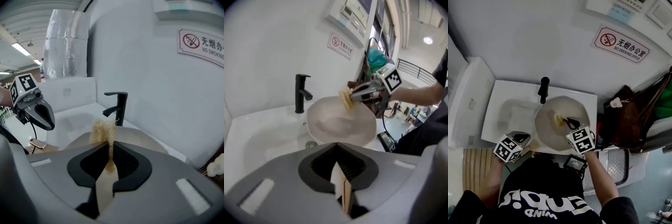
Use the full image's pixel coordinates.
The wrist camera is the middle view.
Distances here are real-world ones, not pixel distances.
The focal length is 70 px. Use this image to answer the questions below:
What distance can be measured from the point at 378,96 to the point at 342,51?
444 mm

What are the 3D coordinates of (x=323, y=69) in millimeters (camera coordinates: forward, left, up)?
(380, 76, 274)

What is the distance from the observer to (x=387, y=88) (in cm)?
16.3

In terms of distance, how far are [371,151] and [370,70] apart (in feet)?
2.203

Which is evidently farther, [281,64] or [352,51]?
[352,51]

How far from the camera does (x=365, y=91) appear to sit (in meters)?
0.211

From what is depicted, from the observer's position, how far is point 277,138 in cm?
22.4

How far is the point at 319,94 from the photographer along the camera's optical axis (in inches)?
17.95

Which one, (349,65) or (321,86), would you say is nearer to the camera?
(321,86)

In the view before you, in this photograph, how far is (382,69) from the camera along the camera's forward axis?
182 millimetres

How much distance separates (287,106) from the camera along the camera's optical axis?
1.015 ft

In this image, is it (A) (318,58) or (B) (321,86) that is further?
(B) (321,86)

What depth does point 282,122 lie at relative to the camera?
0.230m

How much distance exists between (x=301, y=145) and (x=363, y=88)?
15.65 inches

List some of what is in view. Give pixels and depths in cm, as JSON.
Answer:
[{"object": "drain", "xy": [310, 143], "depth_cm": 32.2}, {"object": "scrubber", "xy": [346, 99], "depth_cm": 23.3}]

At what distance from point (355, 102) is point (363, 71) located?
1.736 feet

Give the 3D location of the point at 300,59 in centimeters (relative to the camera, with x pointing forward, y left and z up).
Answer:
(25.7, 17.7, 26.7)

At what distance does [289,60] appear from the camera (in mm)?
222
